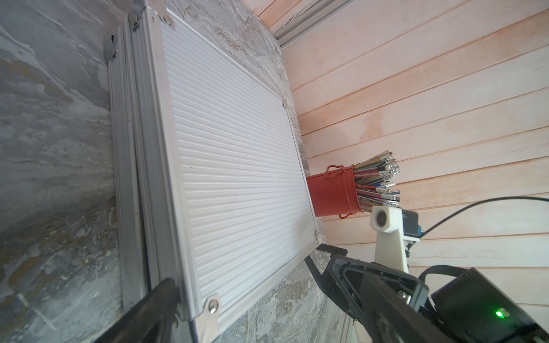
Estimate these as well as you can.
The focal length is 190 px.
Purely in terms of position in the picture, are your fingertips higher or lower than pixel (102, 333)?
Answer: higher
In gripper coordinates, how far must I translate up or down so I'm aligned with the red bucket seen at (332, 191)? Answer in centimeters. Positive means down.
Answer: 11.0
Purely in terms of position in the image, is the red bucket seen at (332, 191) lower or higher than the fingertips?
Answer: higher
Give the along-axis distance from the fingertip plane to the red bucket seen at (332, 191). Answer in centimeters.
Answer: 26.6
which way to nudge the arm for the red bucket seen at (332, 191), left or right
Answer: right
